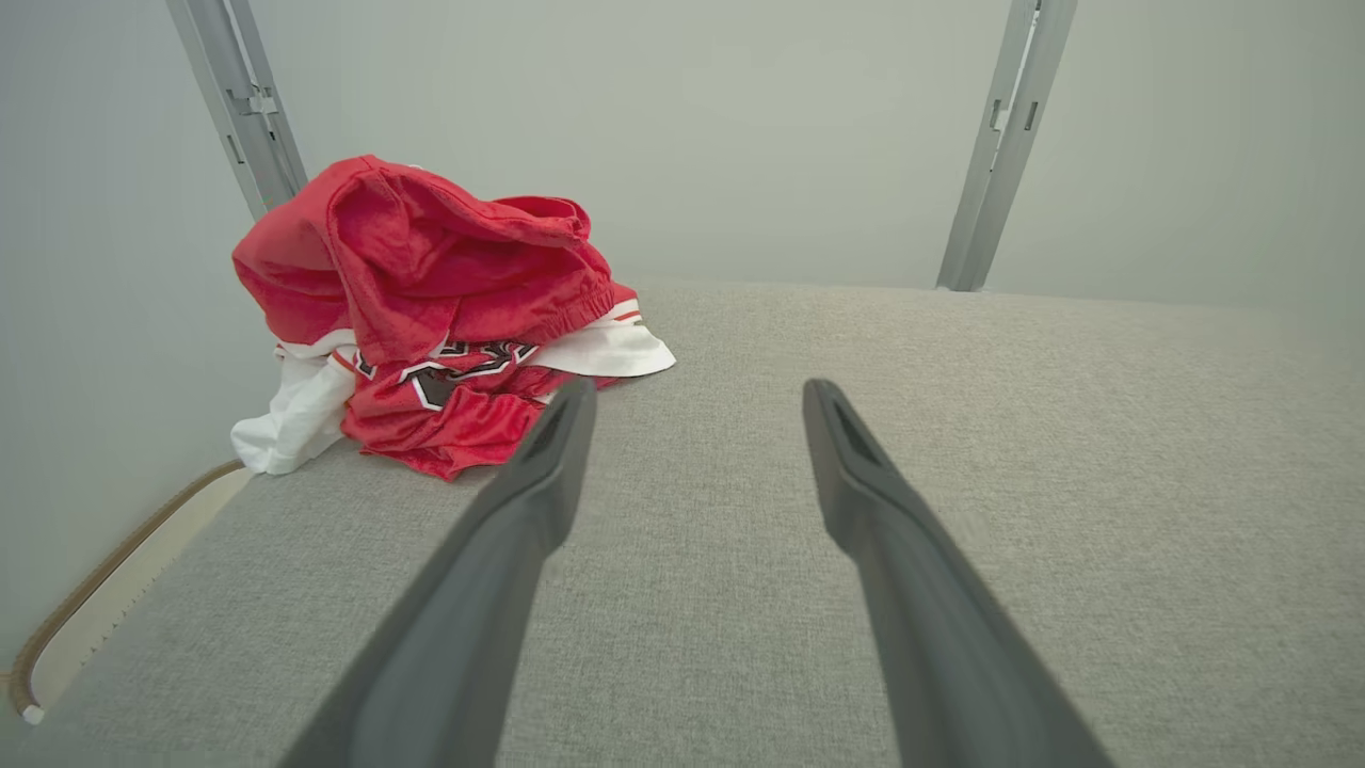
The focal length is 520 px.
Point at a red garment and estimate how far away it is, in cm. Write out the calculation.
Pixel: (419, 265)
Endpoints: (346, 364), (573, 203)
Size in the image = sqrt((573 - 346)^2 + (364 - 203)^2) = 278 px
Real size ≈ 15.5 cm
Distance from the camera = focal length * real size / size in the image = 520 * 15.5 / 278 = 29.0 cm
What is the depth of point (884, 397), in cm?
33.8
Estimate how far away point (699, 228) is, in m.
0.78
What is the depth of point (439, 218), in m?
0.26
